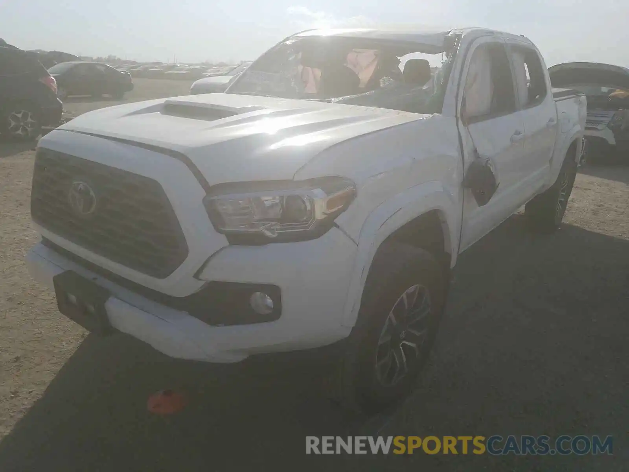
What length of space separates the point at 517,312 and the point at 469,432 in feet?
4.73

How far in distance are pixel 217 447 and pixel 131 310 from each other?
76 cm

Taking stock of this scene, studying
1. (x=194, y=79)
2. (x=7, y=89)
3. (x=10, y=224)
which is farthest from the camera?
(x=194, y=79)

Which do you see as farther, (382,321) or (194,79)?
(194,79)

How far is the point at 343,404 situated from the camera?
2.41m

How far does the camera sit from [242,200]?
1.96m

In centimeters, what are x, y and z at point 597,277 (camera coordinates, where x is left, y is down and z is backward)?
(-232, 34, -439)

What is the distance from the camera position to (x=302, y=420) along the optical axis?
2.59 m

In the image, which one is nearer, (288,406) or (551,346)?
(288,406)

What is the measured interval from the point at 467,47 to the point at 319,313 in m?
2.05

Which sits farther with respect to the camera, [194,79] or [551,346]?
[194,79]

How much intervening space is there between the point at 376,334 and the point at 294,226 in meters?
0.63

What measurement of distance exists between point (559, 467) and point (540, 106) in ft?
9.42

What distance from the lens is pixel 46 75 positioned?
967 cm

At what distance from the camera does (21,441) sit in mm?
2371

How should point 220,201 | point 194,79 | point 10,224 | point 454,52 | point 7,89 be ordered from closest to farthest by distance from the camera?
point 220,201, point 454,52, point 10,224, point 7,89, point 194,79

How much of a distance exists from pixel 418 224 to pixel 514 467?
1.17 metres

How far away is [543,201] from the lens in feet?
17.1

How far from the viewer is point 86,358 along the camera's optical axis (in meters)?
3.00

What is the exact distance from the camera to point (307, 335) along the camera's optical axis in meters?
2.04

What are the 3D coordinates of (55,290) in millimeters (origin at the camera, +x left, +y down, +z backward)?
(1166, 245, -2406)

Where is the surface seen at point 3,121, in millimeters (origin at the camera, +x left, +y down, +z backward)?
(5349, -1963, -9188)

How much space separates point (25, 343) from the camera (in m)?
3.09
